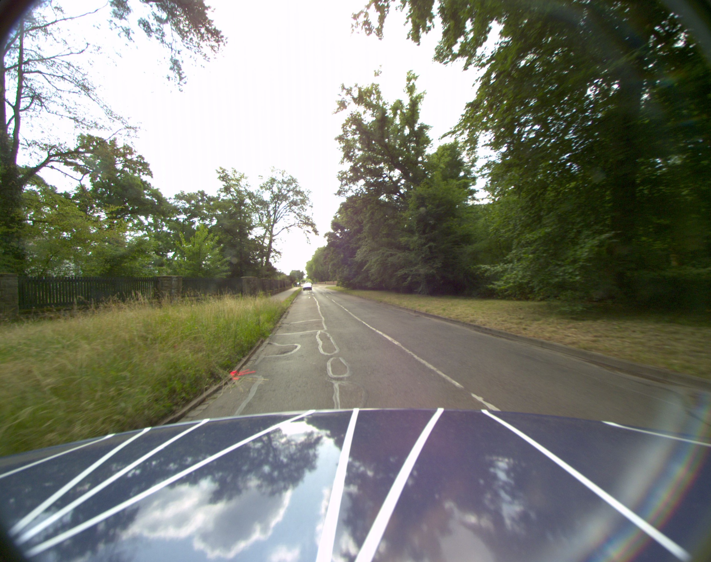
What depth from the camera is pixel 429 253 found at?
1647 centimetres

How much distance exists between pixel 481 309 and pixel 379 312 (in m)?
4.94

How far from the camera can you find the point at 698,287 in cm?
957

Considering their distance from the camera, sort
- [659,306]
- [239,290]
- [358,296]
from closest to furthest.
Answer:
[659,306] < [239,290] < [358,296]

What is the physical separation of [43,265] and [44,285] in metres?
5.17

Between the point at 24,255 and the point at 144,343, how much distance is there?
48.7 ft

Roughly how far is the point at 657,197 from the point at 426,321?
8.28m

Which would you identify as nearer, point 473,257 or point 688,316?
point 688,316

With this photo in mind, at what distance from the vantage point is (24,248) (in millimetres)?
10691

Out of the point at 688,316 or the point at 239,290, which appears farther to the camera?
the point at 239,290

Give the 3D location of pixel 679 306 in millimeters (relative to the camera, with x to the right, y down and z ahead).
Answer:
(10938, 771, 8465)

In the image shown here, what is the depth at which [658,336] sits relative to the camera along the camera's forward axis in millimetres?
5409

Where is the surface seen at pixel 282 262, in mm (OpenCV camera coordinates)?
(-15273, -4380, 51040)

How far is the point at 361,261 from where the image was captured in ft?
94.3

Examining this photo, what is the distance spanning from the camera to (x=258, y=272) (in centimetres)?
3183

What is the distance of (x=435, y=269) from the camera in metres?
17.2

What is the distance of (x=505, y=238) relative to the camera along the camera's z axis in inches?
379

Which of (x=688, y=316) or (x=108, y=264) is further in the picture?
(x=108, y=264)

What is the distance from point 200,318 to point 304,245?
4739 cm

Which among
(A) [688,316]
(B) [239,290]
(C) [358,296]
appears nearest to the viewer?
(A) [688,316]

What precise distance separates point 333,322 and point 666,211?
1090 cm

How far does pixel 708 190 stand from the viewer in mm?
8735

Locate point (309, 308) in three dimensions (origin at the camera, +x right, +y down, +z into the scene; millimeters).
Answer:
(-3101, 1592, 16155)
